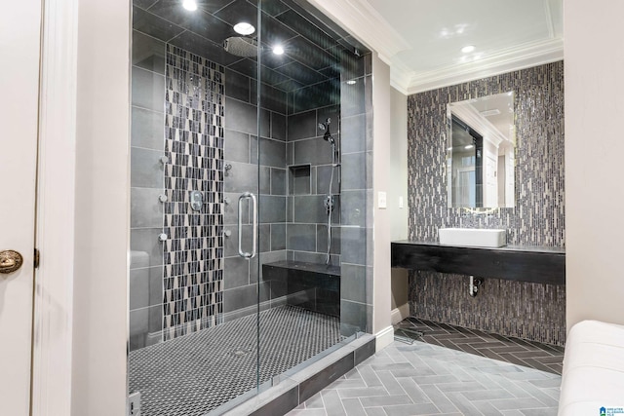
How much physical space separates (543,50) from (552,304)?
230cm

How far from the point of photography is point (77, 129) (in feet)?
3.47

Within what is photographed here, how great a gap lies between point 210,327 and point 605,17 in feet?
10.6

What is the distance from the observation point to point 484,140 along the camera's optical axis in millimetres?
3193

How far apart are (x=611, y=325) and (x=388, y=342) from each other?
184 cm

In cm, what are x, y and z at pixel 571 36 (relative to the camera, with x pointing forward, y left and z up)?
(144, -120, 79)

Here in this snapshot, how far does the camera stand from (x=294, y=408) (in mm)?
1874

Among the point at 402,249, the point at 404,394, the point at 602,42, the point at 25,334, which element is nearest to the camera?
the point at 25,334

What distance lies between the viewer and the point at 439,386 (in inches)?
84.3

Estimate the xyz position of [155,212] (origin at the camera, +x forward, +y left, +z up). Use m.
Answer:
(2.39, 1.20, -0.04)

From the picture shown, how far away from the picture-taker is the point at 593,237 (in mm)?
1400

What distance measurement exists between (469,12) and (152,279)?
3.15m

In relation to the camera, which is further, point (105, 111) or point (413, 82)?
point (413, 82)

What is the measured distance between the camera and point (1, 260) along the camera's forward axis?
92cm

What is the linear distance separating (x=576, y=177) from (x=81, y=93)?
2.05 meters

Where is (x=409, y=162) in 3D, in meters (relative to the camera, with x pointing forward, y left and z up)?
(3.61, -1.12, 0.53)

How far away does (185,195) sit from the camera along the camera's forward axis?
8.89ft

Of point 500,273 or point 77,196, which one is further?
point 500,273

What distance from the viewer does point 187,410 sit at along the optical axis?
1718 mm

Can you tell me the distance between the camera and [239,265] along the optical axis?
2.99 metres

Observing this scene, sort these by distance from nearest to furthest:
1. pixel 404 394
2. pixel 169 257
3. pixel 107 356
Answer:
pixel 107 356 < pixel 404 394 < pixel 169 257

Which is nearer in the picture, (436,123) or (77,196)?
(77,196)

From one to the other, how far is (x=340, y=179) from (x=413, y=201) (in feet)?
3.29
